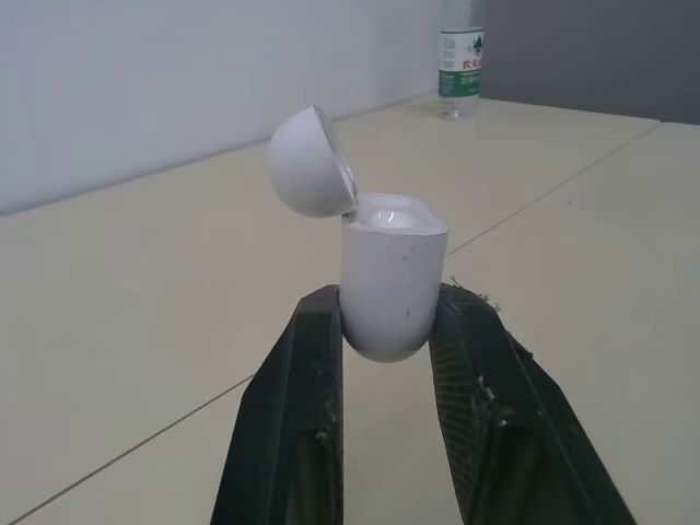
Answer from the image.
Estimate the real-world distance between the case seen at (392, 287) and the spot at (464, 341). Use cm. 1.7 cm
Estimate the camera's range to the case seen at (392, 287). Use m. 0.080 m
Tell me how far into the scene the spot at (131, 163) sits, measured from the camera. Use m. 0.540 m
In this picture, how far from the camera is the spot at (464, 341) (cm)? 7.0 cm
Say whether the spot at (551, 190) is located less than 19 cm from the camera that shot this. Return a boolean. false
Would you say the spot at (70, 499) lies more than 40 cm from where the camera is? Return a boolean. false
